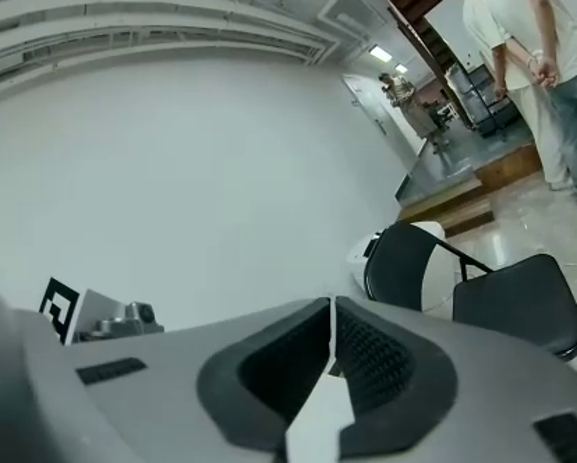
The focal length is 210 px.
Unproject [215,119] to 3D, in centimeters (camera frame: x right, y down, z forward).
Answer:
(-54.8, -77.6, 138.1)

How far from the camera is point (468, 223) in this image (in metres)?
1.39

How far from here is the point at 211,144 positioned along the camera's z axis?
4.299 ft

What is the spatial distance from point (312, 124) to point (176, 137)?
1.32 m

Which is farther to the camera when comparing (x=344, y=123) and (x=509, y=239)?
(x=344, y=123)

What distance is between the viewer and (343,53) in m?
2.81

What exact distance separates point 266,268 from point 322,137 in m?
1.44

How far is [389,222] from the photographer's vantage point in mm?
2138

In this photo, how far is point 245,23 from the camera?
138.7cm

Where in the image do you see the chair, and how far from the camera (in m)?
[503, 297], 0.470 m

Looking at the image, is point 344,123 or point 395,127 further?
point 395,127

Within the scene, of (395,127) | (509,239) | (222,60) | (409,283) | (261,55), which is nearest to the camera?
(409,283)

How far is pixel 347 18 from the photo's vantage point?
1863 millimetres

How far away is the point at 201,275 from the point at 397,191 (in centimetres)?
243.8

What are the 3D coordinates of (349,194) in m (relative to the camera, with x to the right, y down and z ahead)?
(0.566, -0.344, 1.909)

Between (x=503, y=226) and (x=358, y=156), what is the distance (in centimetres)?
164.8

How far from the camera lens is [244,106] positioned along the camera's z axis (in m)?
1.56

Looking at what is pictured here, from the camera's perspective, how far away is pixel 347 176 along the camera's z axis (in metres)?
1.99
